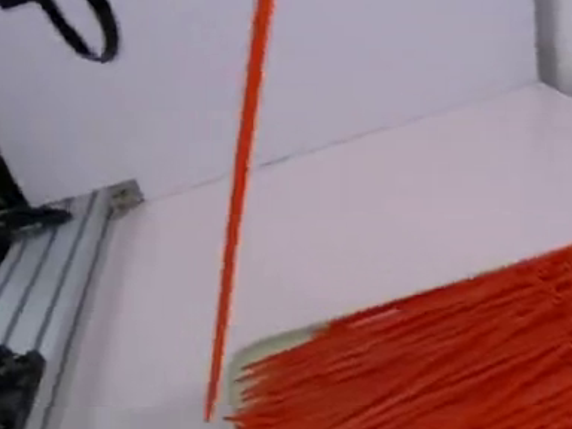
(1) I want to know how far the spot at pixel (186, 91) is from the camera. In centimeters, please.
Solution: 81.1 cm
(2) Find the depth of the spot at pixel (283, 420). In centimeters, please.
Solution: 42.2 cm
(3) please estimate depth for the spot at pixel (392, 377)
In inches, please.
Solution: 16.8 in
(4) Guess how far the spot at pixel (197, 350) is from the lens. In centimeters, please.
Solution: 52.9 cm
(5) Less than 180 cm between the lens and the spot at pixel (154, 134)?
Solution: Yep
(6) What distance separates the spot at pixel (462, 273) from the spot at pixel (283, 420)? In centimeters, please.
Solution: 21.6 cm
